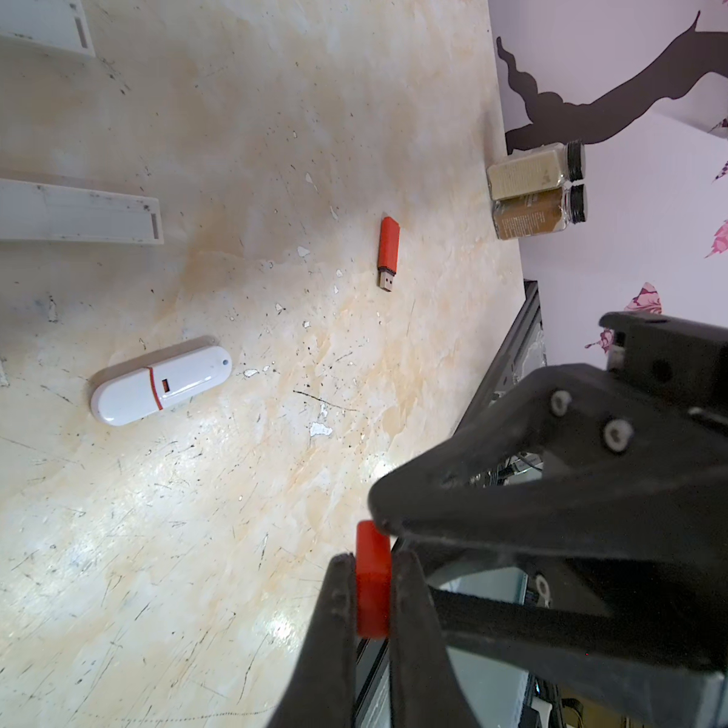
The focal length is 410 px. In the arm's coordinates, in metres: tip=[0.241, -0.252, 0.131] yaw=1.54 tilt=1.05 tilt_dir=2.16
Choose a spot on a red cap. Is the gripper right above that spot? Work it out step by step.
Red cap: pixel (372, 593)
Where the gripper would land: (124, 495)
Error right in the image ≈ -0.007 m (measured parallel to the ground, though from here the point appears right of the landing spot)
Error up in the image ≈ 0.002 m
Image right, in the arm's axes = (cos(yaw), sin(yaw)) = (cos(1.54), sin(1.54)) = (0.031, 1.000)
Image up, in the arm's axes = (-sin(yaw), cos(yaw)) = (-1.000, 0.031)
Move = error right × image right + error up × image up = -0.007 × (0.031, 1.000) + 0.002 × (-1.000, 0.031) = (-0.002, -0.007) m
Goal = tip + move = (0.241, -0.252) + (-0.002, -0.007) = (0.239, -0.259) m
Distance to move = √((-0.002)² + (-0.007)²) = 0.007 m
Lined up (within 0.02 m)? 0.007 < 0.02, so yes
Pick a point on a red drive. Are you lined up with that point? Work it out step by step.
Red drive: pixel (390, 253)
Where the gripper would land: (124, 495)
Error right in the image ≈ 0.188 m
Error up in the image ≈ 0.134 m
Image right, in the arm's axes = (cos(yaw), sin(yaw)) = (cos(1.54), sin(1.54)) = (0.031, 1.000)
Image up, in the arm's axes = (-sin(yaw), cos(yaw)) = (-1.000, 0.031)
Move = error right × image right + error up × image up = 0.188 × (0.031, 1.000) + 0.134 × (-1.000, 0.031) = (-0.128, 0.192) m
Goal = tip + move = (0.241, -0.252) + (-0.128, 0.192) = (0.113, -0.060) m
Distance to move = √((-0.128)² + 0.192²) = 0.231 m
Lined up (within 0.02 m)? 0.231 ≥ 0.02, so no
